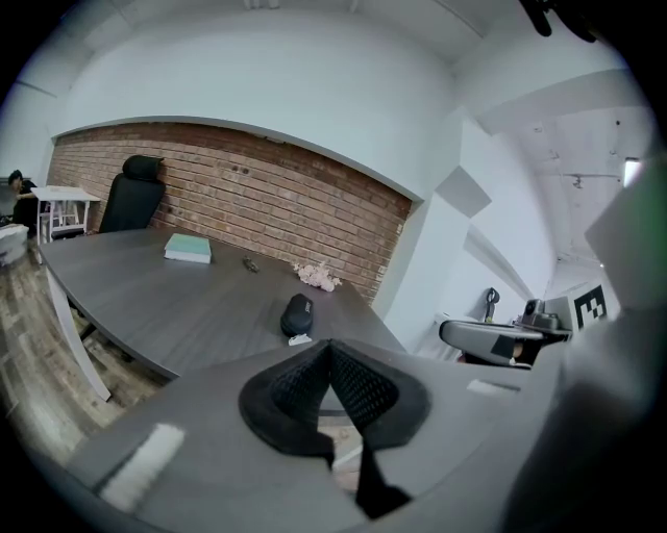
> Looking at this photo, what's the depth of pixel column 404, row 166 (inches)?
31.6
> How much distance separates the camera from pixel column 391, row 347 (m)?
0.417
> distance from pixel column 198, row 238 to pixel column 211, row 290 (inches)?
16.6
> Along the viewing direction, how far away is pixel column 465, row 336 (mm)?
113
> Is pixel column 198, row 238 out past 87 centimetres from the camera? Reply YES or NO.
NO
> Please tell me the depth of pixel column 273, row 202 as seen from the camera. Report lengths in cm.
84.3
